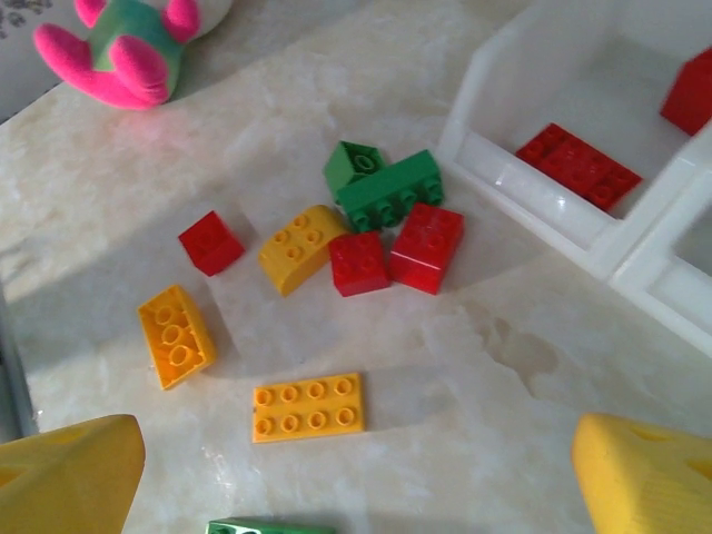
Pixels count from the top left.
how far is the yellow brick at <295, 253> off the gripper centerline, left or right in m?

left: 0.038 m

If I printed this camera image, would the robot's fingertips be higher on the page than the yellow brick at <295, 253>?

no

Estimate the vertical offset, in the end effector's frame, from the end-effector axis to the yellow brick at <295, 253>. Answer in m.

down: 0.038 m

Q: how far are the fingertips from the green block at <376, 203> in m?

around 0.191 m

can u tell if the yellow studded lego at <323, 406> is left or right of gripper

left

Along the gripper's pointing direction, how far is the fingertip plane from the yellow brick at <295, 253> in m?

around 0.187 m

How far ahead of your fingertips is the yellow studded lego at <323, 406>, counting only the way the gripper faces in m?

around 0.118 m

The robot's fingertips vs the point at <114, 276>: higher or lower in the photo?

lower

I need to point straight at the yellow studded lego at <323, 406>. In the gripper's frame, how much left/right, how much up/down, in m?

left: 0.019 m, down: 0.101 m

